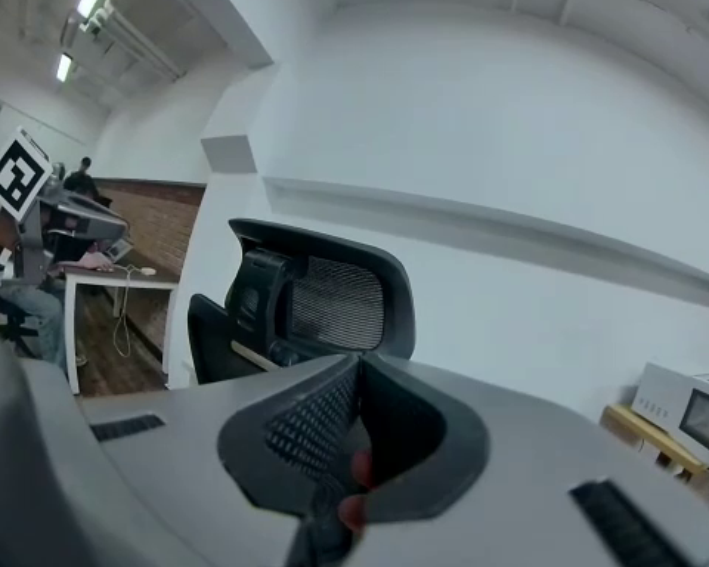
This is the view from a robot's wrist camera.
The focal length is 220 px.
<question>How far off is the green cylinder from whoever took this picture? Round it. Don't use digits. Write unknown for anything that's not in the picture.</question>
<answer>unknown</answer>
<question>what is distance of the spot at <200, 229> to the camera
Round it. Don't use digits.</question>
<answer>One hundred seventeen centimetres</answer>
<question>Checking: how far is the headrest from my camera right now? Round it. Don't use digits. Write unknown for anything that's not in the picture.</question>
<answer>Twenty-eight centimetres</answer>
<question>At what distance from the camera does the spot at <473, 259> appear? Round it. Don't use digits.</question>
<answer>Ninety-five centimetres</answer>
